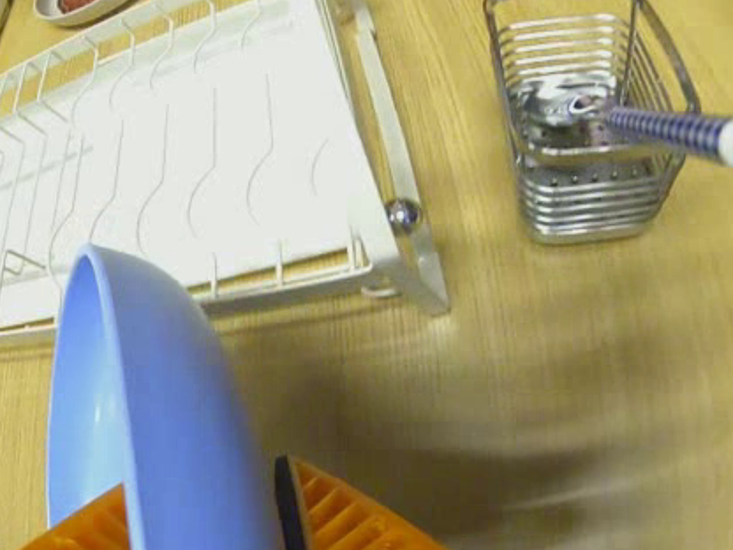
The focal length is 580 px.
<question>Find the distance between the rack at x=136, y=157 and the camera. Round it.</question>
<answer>0.37m</answer>
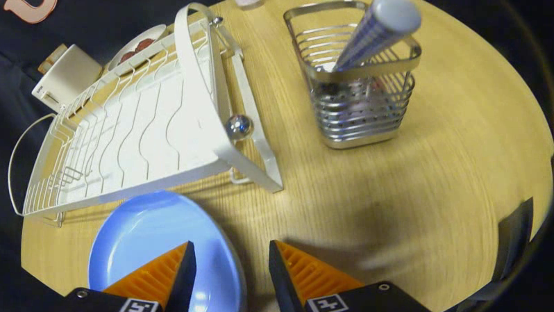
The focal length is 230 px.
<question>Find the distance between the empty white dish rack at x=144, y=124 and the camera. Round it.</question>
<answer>0.28m</answer>
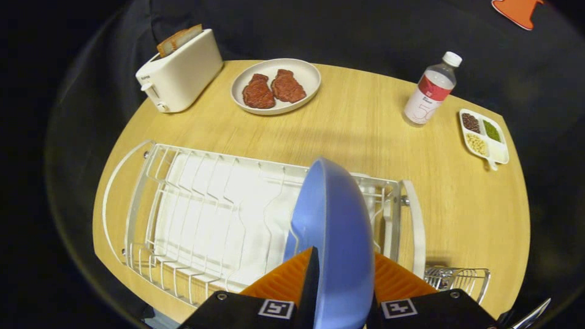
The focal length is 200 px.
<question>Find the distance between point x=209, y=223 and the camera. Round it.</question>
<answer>0.29m</answer>
